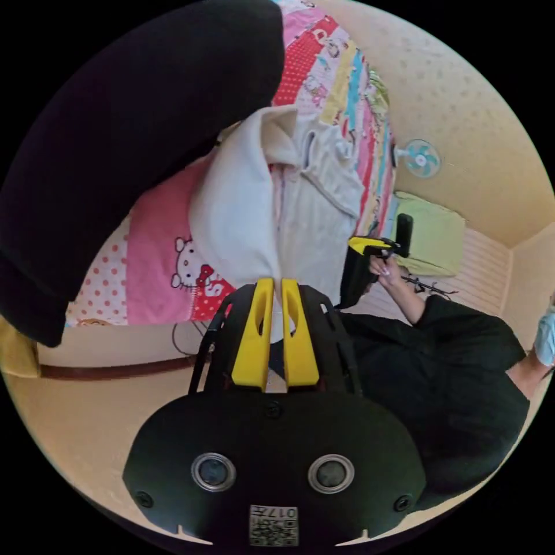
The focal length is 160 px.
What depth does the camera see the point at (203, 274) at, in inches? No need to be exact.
10
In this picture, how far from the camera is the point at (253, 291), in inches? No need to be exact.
4
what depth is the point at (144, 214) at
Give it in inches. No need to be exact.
6
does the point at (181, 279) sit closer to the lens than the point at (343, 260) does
yep
